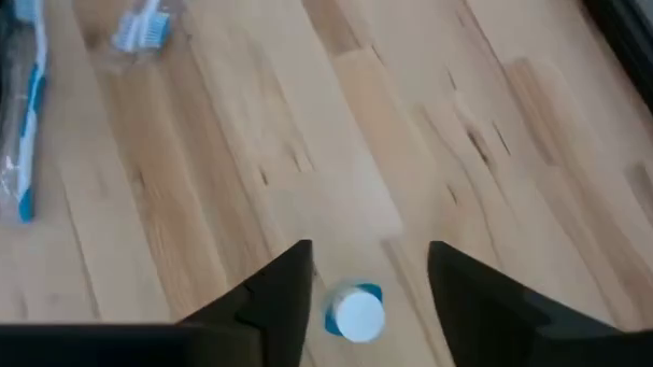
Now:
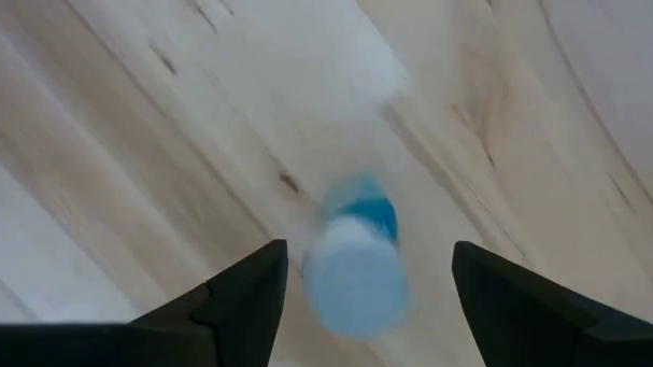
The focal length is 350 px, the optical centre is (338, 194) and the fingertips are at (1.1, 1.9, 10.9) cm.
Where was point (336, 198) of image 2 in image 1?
[341, 288]
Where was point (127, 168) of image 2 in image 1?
[214, 231]
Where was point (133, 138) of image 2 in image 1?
[226, 214]
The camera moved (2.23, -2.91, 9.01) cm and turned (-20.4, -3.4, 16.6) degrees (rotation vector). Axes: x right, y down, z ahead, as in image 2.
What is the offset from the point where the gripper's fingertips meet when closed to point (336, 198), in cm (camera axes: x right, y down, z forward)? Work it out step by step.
Match in image 1: (341, 288)
Lens distortion: small
With the camera's turn undone = (341, 288) rotated by (20.4, 3.4, -16.6) degrees = (370, 155)
Disparity in y = 155 - 198 = -43 px
Pixels from centre = 155 - 194 = -39 px
Depth = (focal length * move down - pixels from centre * move ahead) / disparity = (350 * (-2.91) - (-39) * 9.01) / (-43) = (-1018.5 - (-351.39)) / (-43) = -667.11 / (-43) = 15.5 cm
Right of the camera = (x - centre x) * depth / focal length = (336 - 338) * 15.5 / 350 = -0.1 cm
Down from the camera = (y - centre y) * depth / focal length = (198 - 194) * 15.5 / 350 = 0.2 cm
Offset = (right, down, depth) - fingertips = (-0.1, 0.2, 15.5) - (1.1, 1.9, 10.9) = (-1.2, -1.7, 4.6) cm
Between the fingers? no
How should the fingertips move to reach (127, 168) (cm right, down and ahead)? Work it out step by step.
Match in image 1: (214, 231)
Lens distortion: small
With the camera's turn undone = (214, 231) rotated by (20.4, 3.4, -16.6) degrees = (233, 138)
Disparity in x = 233 - 127 = 106 px
Pixels from centre = 233 - 338 = -105 px
Depth = (focal length * move right - pixels from centre * move ahead) / disparity = (350 * 2.23 - (-105) * 9.01) / 106 = (780.5 - (-946.05)) / 106 = 1726.55 / 106 = 16.3 cm
Right of the camera = (x - centre x) * depth / focal length = (127 - 338) * 16.3 / 350 = -9.8 cm
Down from the camera = (y - centre y) * depth / focal length = (168 - 194) * 16.3 / 350 = -1.2 cm
Offset = (right, down, depth) - fingertips = (-9.8, -1.2, 16.3) - (1.1, 1.9, 10.9) = (-10.9, -3.1, 5.4) cm
Between the fingers? no
